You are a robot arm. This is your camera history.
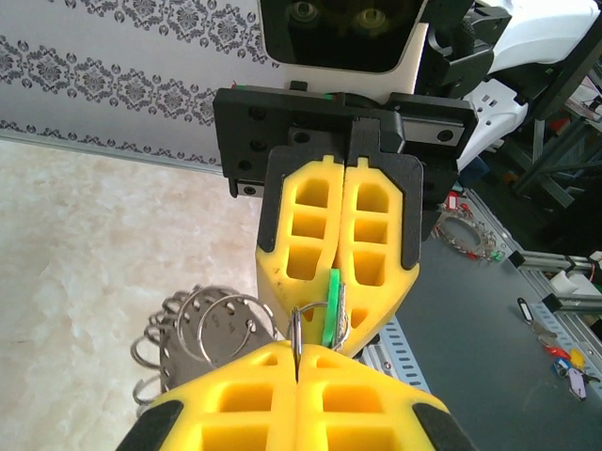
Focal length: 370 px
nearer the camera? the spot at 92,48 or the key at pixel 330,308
key at pixel 330,308
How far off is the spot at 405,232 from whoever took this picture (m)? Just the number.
0.118
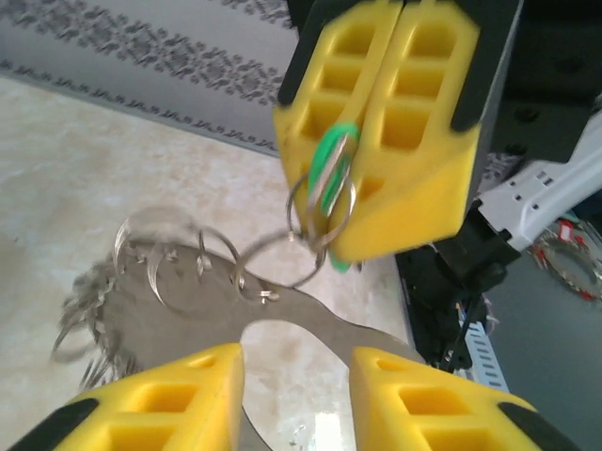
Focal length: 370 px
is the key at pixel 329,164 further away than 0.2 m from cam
Nope
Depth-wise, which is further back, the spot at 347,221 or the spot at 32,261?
spot at 32,261
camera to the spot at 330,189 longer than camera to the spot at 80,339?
Nope
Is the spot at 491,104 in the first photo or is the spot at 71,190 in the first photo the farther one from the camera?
spot at 71,190 in the first photo
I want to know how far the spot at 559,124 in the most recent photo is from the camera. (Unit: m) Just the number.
0.117
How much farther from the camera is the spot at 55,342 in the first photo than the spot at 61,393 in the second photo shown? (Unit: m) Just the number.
0.058
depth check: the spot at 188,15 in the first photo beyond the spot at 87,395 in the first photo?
Yep
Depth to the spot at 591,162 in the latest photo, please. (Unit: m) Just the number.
0.348
